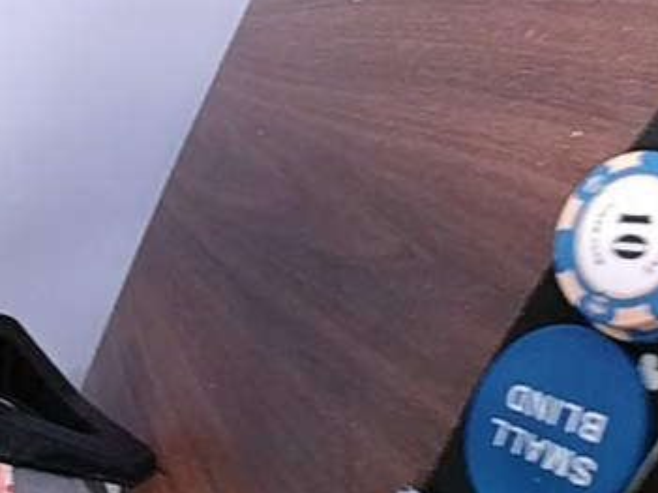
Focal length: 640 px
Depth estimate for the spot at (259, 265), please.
Estimated at 0.281 meters.
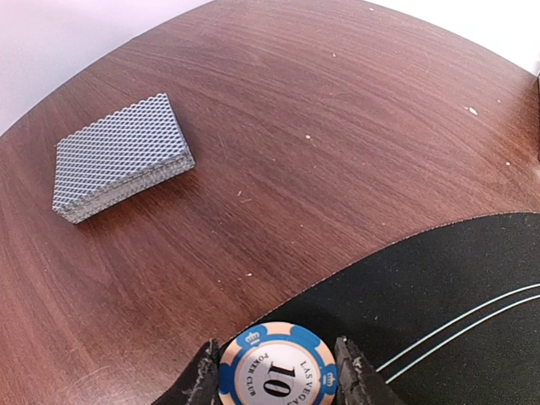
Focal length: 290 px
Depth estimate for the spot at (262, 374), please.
Estimated at 0.083 meters.
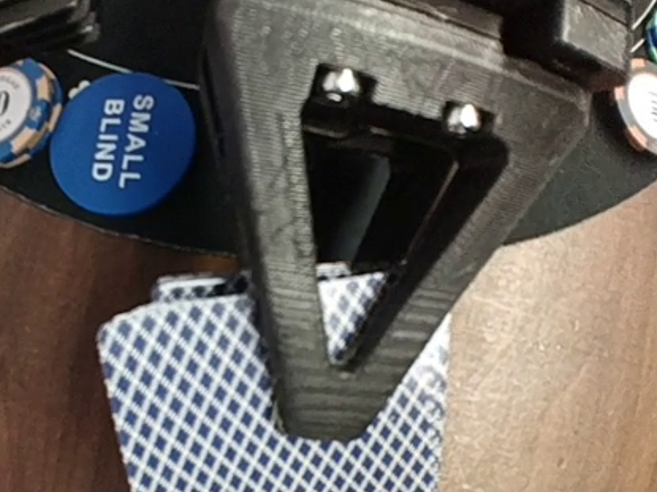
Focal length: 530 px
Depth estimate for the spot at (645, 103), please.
Estimated at 0.173 meters.
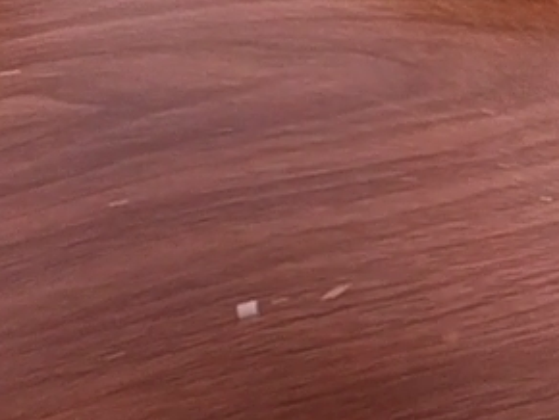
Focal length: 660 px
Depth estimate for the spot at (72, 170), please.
Estimated at 0.188 meters.
